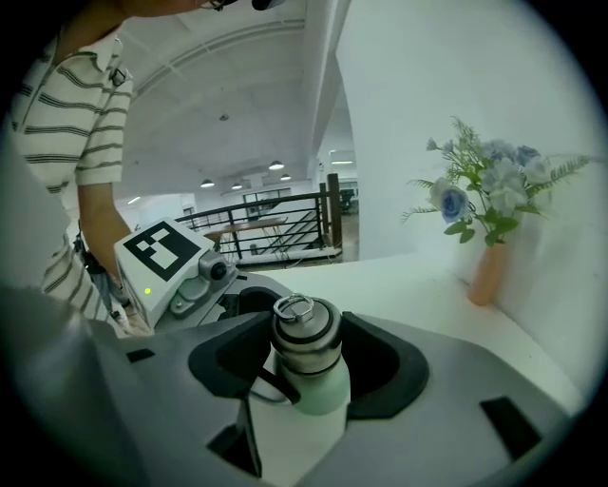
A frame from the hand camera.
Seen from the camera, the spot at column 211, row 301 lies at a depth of 112 millimeters.
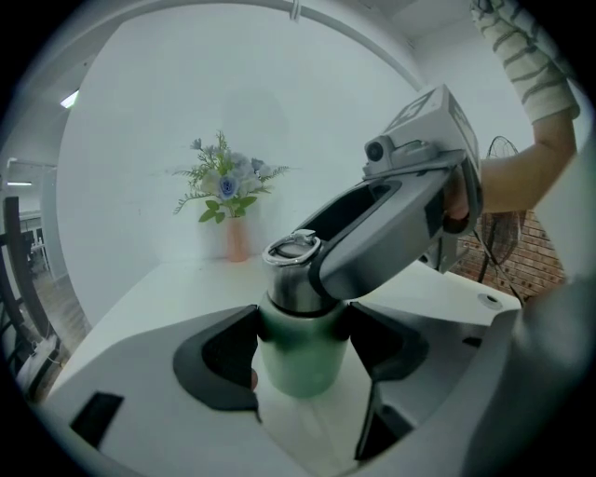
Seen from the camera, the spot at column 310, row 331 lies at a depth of 83 millimeters.
